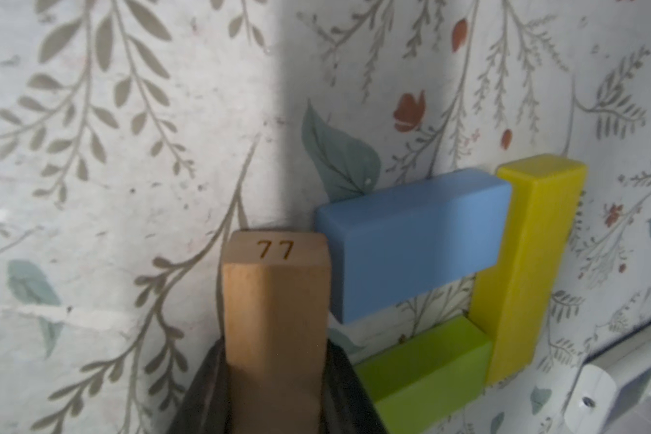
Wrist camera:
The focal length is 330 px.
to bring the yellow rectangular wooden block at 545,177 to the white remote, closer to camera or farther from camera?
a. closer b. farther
b
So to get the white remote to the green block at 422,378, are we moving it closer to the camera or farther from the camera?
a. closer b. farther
a
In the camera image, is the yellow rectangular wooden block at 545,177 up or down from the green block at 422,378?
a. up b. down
a
